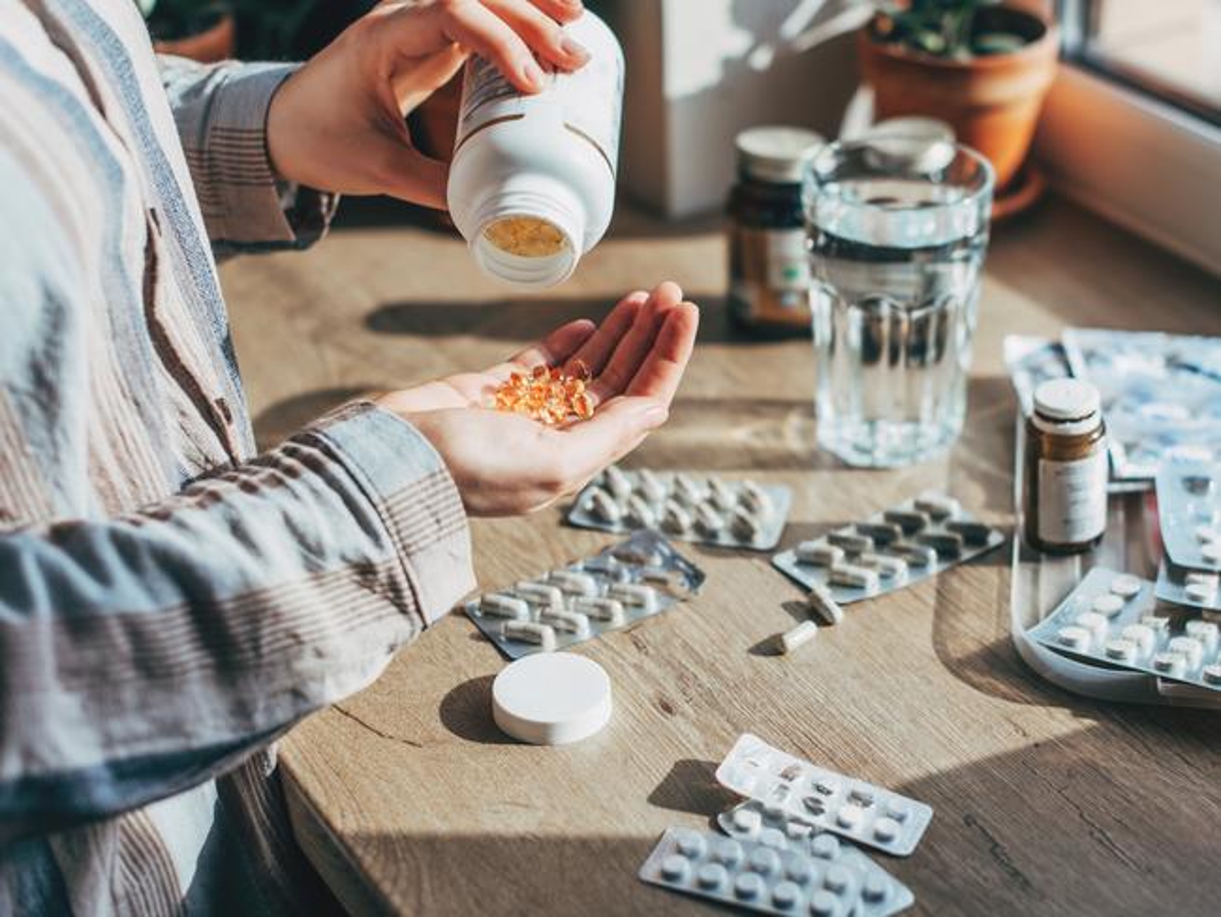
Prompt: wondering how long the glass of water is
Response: 14.1 centimetres

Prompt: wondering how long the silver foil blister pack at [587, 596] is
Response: 8.6 centimetres

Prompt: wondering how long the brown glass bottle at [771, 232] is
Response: 9.4 centimetres

